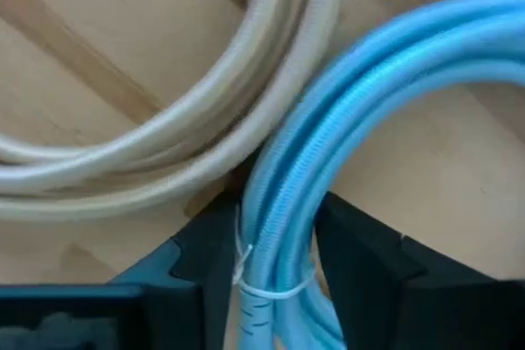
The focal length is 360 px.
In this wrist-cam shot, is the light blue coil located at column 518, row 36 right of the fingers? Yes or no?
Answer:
Yes.
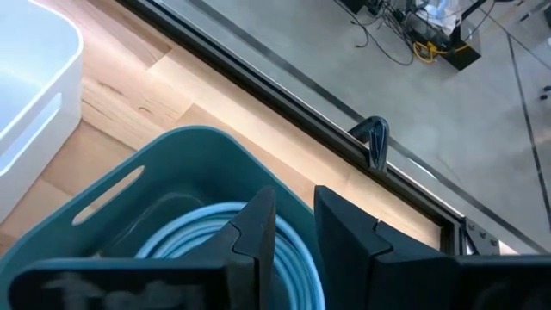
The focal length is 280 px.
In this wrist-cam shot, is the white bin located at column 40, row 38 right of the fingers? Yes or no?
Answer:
No.
